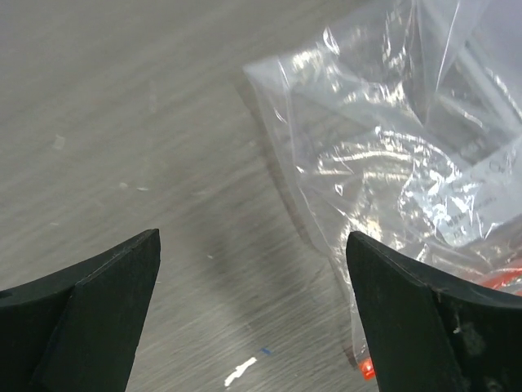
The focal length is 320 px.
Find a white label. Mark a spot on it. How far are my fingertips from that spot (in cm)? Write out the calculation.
Where the fingertips would meet: at (251, 238), depth: about 14.9 cm
White label: at (466, 206), depth: about 25.1 cm
Forward = object depth - fingertip depth = 25.1 - 14.9 = 10.2 cm
Right of the fingertips: about 16.8 cm
Down from the fingertips: about -1.3 cm
Distance = sqrt(forward^2 + right^2 + down^2) = sqrt(10.2^2 + 16.8^2 + (-1.3)^2) = 19.7 cm
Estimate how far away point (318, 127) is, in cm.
26.4
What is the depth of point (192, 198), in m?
0.264
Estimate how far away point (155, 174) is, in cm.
26.8
